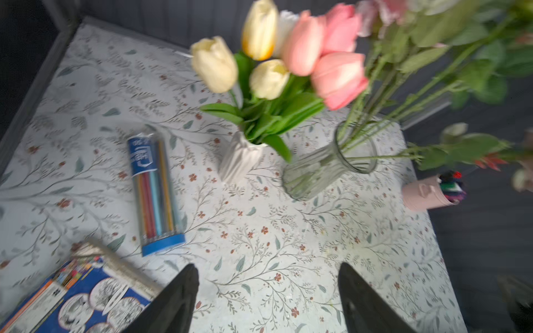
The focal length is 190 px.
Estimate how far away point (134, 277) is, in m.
0.293
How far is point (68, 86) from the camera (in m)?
0.378
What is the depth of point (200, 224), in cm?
38.4
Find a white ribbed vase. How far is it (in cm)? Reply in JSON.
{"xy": [242, 158], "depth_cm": 31.4}
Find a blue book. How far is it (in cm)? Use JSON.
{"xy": [72, 300], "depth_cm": 26.1}
